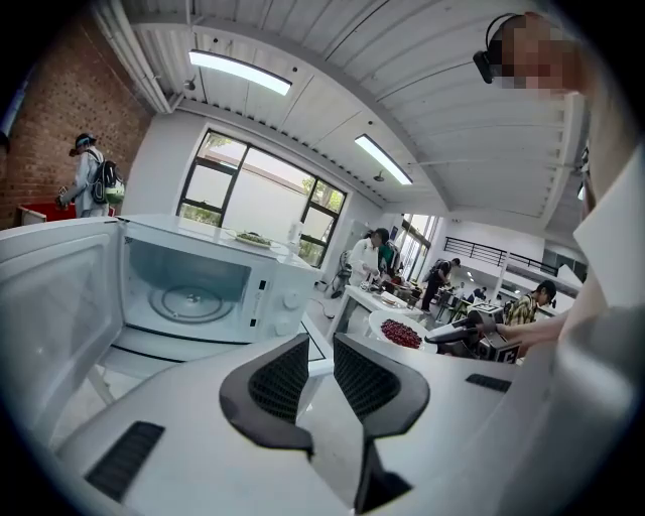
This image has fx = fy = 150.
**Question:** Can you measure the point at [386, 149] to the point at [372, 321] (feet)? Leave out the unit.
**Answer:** 9.1

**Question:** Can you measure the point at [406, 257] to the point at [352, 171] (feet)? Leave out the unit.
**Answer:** 12.2

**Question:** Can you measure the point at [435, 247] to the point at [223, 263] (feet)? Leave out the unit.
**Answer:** 22.9

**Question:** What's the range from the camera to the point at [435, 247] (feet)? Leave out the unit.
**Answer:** 17.6

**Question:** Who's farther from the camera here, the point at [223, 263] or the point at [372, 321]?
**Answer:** point at [223, 263]

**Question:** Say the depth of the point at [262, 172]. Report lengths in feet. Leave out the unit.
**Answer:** 9.4

